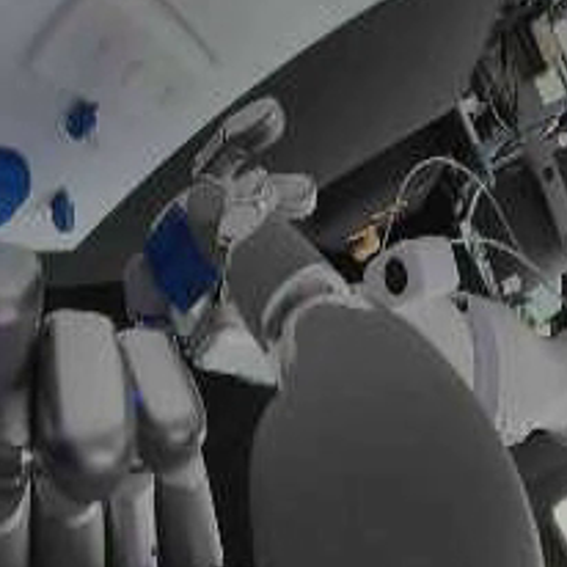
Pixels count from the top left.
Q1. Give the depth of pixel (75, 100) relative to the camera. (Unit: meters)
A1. I'd estimate 0.199 meters.

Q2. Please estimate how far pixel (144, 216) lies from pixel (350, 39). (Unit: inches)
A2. It comes to 10.8 inches.

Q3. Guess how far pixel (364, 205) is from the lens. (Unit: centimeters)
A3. It's about 169.3 centimeters away.

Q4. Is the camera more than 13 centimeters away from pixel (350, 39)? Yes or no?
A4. yes

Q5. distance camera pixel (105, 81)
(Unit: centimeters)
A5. Around 19.6 centimeters.

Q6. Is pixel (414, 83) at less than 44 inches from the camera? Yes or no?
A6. yes

